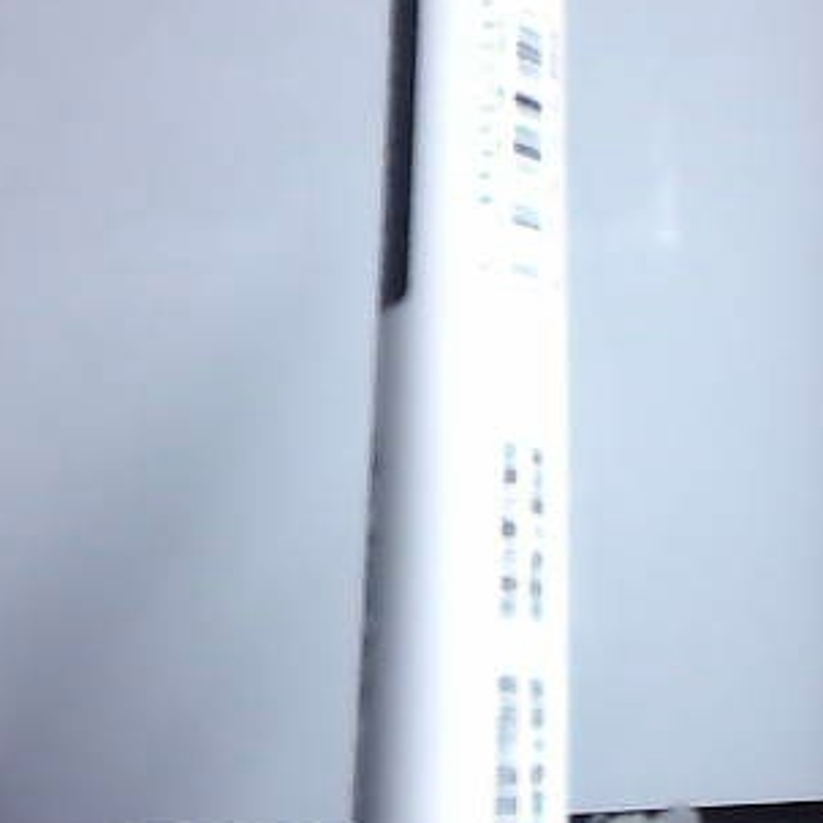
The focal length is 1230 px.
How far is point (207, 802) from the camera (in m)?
0.455
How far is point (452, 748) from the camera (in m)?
0.078
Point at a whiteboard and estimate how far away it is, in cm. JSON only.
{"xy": [52, 25], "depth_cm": 33.3}
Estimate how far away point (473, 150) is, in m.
0.086
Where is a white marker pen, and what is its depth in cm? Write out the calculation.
Pixel: (463, 723)
Opposite edges: (376, 425), (566, 427)
Size in the image = √((566 − 376)² + (427 − 425)²) = 190 px
Real size ≈ 1.3 cm
Distance = focal length × real size / size in the image = 1230 × 1.3 / 190 = 8.4 cm
